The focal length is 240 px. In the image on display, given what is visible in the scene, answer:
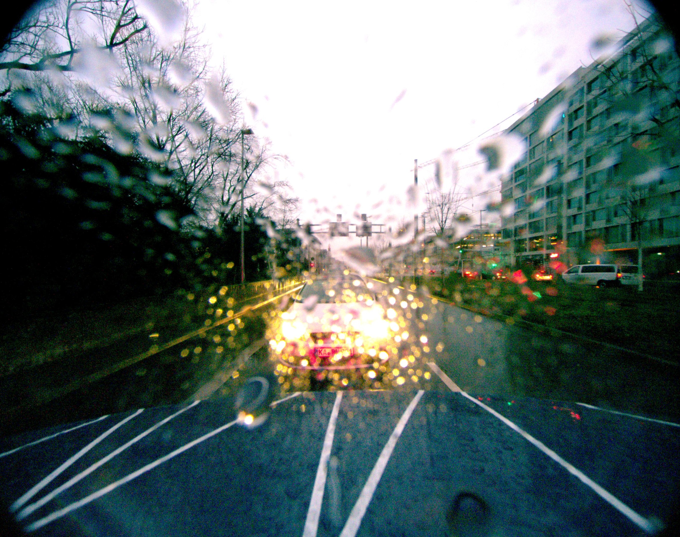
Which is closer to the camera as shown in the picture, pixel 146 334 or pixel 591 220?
pixel 146 334

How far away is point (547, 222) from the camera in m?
46.3

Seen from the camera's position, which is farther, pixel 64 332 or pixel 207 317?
pixel 207 317

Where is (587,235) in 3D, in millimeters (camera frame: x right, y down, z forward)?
(38137, -5540, 36979)

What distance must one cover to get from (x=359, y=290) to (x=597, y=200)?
48.9m

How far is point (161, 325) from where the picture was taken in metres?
6.08

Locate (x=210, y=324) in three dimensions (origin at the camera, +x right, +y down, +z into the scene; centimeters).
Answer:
(-390, 159, 712)

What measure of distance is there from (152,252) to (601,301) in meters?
16.7

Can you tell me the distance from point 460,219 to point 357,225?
15944 millimetres

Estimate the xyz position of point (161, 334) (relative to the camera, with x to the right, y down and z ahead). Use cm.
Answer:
(-455, 159, 603)

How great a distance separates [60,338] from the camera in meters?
3.91

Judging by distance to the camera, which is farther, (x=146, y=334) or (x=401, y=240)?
(x=401, y=240)

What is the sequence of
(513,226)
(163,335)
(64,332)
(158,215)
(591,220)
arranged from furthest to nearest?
1. (513,226)
2. (591,220)
3. (158,215)
4. (163,335)
5. (64,332)

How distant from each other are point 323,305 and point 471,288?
46.7 ft

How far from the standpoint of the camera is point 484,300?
1073 centimetres

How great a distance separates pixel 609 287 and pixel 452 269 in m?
56.9

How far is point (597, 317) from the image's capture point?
23.0ft

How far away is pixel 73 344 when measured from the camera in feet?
13.4

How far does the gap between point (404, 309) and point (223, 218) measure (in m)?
26.1

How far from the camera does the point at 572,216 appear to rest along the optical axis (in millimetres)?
39090

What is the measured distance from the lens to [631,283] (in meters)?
16.4

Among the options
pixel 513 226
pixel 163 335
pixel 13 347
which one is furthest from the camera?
pixel 513 226

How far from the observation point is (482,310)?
26.1 feet
